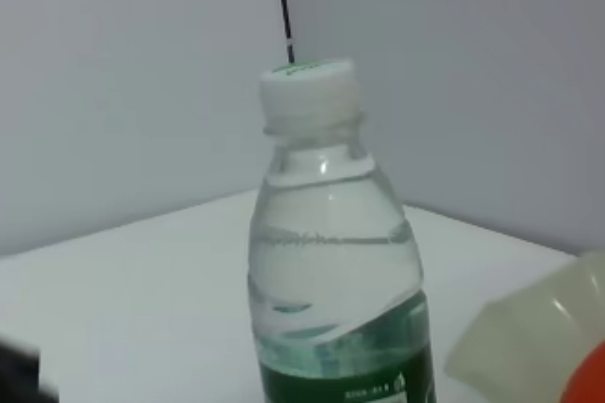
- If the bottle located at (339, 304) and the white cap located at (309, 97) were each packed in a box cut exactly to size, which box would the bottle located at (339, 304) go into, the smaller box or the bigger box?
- The bigger box
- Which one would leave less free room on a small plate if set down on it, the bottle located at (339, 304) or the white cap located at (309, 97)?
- The bottle
